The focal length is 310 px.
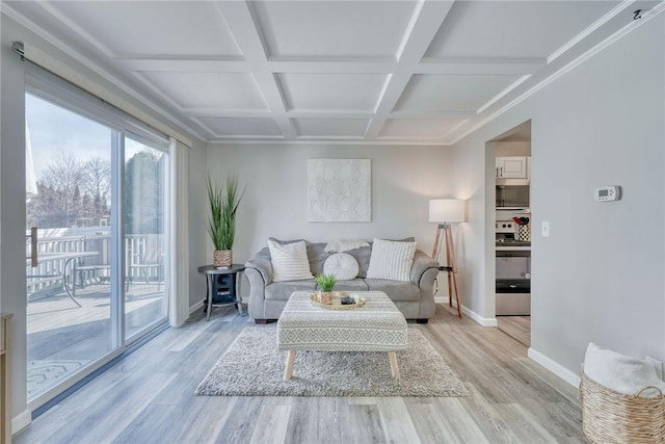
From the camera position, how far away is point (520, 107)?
3.05m

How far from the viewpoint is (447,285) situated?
470 cm

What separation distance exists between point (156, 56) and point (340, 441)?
2893mm

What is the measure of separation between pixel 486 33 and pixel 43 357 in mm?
3729

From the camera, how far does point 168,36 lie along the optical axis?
81.4 inches

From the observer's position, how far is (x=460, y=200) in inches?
161

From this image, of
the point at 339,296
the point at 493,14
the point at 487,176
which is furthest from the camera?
the point at 487,176

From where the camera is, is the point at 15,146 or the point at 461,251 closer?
the point at 15,146

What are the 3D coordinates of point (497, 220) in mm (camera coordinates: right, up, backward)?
(2280, 14, -4254)

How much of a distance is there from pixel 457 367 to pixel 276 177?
11.2 ft

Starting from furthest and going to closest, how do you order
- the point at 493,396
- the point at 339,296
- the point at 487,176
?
the point at 487,176 > the point at 339,296 > the point at 493,396

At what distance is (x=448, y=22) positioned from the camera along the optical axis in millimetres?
1909

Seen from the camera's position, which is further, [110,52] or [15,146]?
[110,52]

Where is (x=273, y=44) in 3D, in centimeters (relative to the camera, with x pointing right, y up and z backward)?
(-41, 124, -214)

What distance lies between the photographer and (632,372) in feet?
5.22

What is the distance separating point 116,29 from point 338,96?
1766 millimetres

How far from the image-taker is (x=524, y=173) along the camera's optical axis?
4.20 meters

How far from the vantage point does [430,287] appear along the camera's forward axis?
374 cm

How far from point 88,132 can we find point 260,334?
2429 mm

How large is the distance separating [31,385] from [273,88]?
2798mm

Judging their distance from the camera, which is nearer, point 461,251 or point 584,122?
point 584,122

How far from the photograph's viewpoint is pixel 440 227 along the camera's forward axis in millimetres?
4438

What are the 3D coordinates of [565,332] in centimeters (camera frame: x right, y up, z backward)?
(187, -88, -246)
